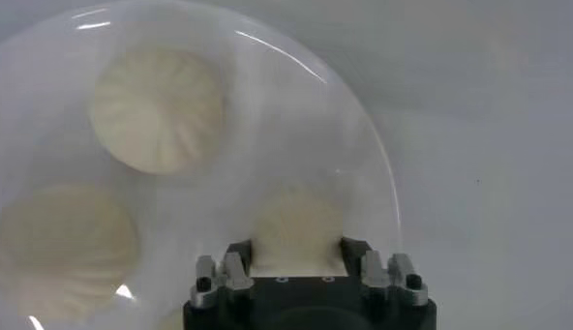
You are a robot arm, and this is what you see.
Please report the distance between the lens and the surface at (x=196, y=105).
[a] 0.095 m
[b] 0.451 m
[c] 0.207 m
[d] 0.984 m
c
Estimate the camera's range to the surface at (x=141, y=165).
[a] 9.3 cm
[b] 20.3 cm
b
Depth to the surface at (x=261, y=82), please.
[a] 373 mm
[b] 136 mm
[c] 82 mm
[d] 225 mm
d
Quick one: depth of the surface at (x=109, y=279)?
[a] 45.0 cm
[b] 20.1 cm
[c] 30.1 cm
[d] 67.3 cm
b
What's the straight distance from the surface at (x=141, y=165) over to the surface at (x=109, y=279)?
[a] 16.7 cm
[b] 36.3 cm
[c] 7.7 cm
c
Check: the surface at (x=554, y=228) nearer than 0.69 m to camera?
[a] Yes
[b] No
a
